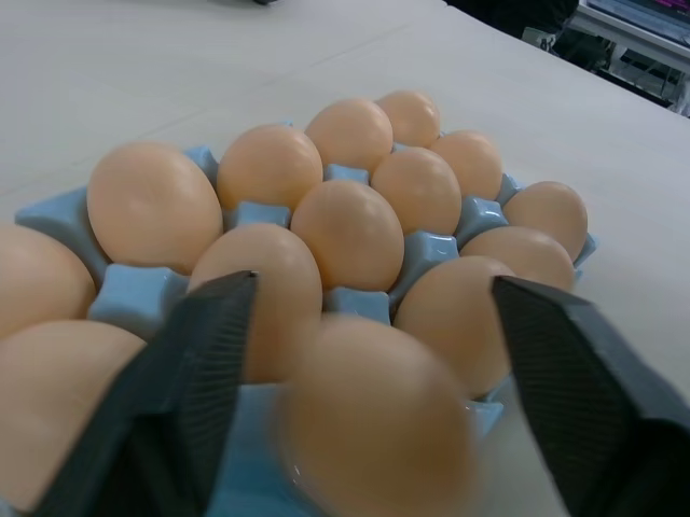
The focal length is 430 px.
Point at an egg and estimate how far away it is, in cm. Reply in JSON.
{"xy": [154, 207], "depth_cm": 12.2}
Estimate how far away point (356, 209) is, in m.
0.137
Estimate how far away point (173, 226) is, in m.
0.124
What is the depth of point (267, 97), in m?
0.272
